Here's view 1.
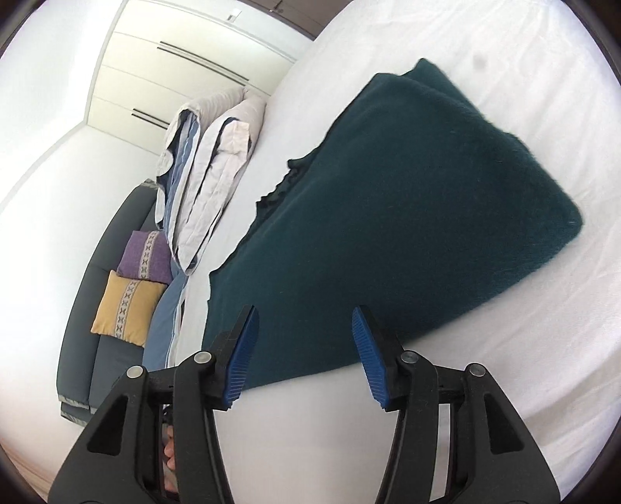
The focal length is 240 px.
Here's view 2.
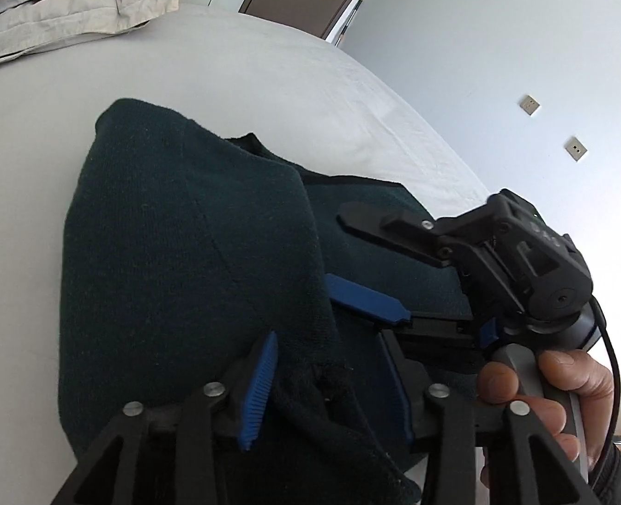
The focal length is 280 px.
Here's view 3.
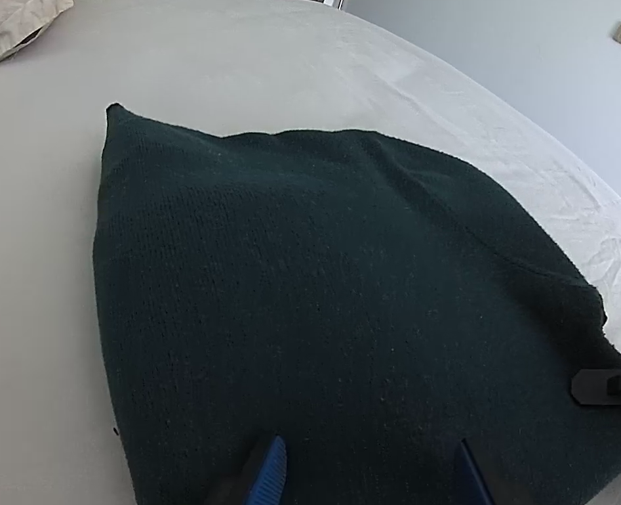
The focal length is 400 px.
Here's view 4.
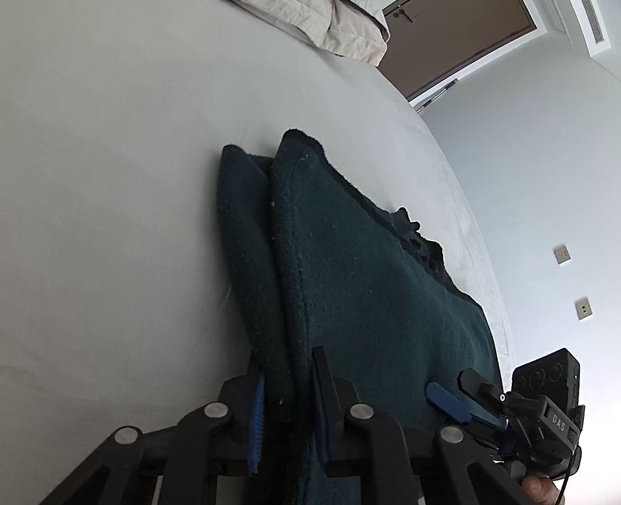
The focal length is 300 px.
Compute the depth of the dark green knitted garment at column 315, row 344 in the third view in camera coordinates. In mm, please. 142 mm
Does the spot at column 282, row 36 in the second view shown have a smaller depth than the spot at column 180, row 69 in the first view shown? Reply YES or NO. YES
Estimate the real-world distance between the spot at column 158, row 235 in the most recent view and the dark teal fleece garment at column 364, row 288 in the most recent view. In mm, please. 130 mm
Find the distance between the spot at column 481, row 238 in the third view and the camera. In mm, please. 211 mm
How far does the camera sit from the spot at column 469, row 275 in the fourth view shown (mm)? 583 mm
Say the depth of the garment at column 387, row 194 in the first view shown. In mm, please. 134 mm
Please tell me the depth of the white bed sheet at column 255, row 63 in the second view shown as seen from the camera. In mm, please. 450 mm
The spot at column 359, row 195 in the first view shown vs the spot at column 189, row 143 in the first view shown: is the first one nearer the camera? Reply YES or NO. YES
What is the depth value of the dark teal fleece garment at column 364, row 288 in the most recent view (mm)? 194 mm
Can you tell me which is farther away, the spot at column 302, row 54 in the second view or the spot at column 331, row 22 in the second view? The spot at column 331, row 22 in the second view
